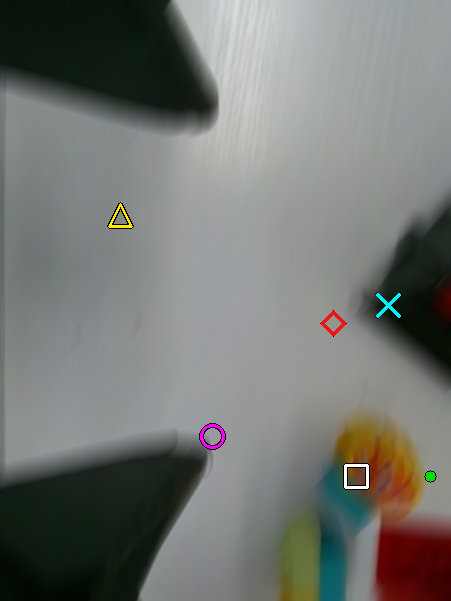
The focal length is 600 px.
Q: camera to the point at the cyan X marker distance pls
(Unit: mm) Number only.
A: 339
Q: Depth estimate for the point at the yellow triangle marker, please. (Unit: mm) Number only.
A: 364
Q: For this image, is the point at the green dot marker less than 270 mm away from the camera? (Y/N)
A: N.
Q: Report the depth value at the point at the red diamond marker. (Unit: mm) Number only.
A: 390
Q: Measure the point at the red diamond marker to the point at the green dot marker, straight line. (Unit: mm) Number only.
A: 145
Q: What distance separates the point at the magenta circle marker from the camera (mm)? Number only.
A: 408
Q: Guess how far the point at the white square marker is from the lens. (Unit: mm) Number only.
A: 388
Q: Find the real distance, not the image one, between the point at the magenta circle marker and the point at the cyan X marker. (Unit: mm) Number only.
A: 153
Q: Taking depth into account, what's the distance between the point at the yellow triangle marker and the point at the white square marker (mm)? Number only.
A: 226
